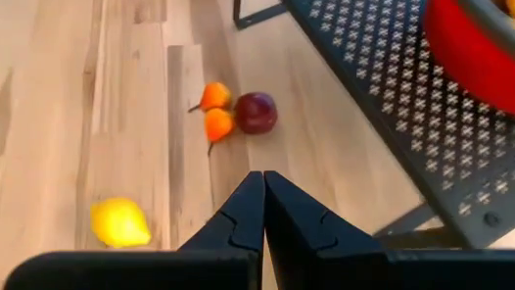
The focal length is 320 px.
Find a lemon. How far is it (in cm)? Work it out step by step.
Pixel: (118, 219)
Edge pixels: (91, 225), (144, 219)
Apparent size = sqrt((144 - 91)^2 + (225 - 219)^2) = 53 px
Real size ≈ 4.9 cm
Depth = focal length * real size / apparent size = 320 * 4.9 / 53 = 29.6 cm
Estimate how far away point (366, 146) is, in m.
0.360
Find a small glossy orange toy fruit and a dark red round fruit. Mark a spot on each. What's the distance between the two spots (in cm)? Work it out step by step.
Small glossy orange toy fruit: at (216, 93), depth ≈ 35.4 cm
Dark red round fruit: at (256, 108), depth ≈ 33.1 cm
Gap across the image ≈ 4.6 cm
Depth gap = 35.4 - 33.1 = 2.3 cm
Total distance = sqrt(gap across the image^2 + depth gap^2) = sqrt(4.6^2 + 2.3^2) = 5.1 cm
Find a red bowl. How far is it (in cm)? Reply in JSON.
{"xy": [506, 84], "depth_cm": 18.4}
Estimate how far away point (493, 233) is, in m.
0.193
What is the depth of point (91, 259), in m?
0.034
